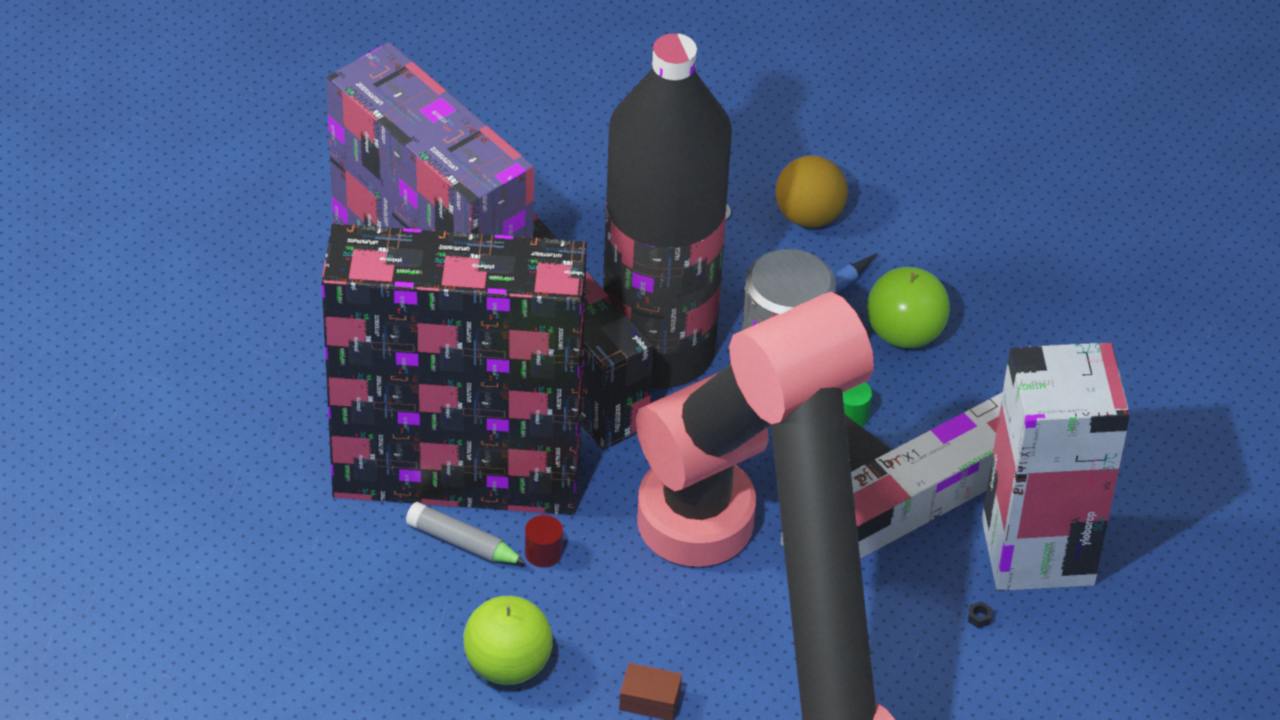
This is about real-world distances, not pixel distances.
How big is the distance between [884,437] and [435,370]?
1.218ft

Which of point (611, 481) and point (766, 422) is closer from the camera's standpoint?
point (766, 422)

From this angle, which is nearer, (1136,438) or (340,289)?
(340,289)

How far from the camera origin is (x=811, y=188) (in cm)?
275.4

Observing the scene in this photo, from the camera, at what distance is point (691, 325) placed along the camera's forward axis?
2634 mm

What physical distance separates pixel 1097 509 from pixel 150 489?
68.8 centimetres

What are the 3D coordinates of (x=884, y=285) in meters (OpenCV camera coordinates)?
(0.185, -0.056, 2.685)

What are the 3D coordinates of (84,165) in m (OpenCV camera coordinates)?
(-0.441, -0.154, 2.815)

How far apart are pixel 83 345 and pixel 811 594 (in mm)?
679

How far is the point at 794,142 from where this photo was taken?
2.858 metres

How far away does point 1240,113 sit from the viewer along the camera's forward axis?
2.897m

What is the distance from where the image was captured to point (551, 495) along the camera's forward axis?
2578 mm

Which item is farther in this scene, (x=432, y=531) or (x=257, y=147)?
(x=257, y=147)

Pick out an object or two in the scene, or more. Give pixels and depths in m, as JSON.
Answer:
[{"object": "nut", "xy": [979, 609], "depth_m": 2.544}, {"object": "bottle", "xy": [668, 212], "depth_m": 2.535}]

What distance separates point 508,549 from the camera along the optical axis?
8.377ft

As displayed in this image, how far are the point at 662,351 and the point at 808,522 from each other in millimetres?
377

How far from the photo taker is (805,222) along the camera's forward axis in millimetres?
2769

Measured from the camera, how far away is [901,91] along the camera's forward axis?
290.1cm
